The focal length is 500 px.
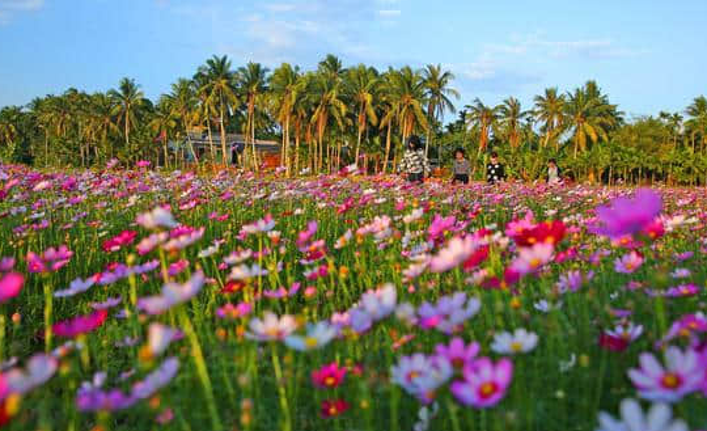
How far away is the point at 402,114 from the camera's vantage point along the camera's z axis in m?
37.4

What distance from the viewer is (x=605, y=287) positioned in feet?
5.28

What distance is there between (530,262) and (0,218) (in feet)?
9.77

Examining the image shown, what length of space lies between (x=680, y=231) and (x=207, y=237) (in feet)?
7.66

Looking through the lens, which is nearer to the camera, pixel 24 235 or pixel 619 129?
pixel 24 235

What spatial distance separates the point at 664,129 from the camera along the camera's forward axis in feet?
129

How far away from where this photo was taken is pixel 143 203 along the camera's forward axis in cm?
359

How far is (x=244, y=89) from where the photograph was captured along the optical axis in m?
37.6

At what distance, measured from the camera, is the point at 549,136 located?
42673 mm

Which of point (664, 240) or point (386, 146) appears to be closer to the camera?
point (664, 240)

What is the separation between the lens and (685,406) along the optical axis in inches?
35.5

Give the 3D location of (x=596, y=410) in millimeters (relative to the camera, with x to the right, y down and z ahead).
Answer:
(451, 363, 950)

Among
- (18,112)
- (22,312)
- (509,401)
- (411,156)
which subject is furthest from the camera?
(18,112)

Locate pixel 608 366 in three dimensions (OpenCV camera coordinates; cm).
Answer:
(57, 34, 115)

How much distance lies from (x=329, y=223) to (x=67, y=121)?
5404 centimetres

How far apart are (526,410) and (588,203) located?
4.11 metres

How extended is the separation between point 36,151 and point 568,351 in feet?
195

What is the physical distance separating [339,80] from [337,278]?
37.3m

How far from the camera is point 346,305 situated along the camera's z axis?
1.80 m

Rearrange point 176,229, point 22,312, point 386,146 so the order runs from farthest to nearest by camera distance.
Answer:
1. point 386,146
2. point 22,312
3. point 176,229

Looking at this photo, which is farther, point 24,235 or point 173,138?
point 173,138

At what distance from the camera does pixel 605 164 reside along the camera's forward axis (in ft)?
107

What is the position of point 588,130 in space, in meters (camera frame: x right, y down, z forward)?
(18.50, -6.72, 40.18)
